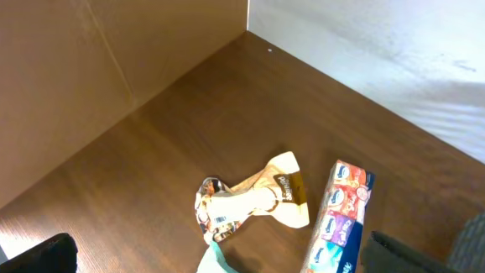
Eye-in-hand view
on the wrist cam picture how far up or down is the colourful tissue pack at (328, 269) from where the fingers aim
[1] 286mm down
[2] 286mm up

1

how much do we shift the wrist sideways to center the fingers on the colourful tissue pack at (328, 269)
[1] 158mm to the right
[2] 158mm to the left

1

Current distance from fingertips to the beige snack pouch at (268, 194)?
[1] 255mm
[2] 432mm

2

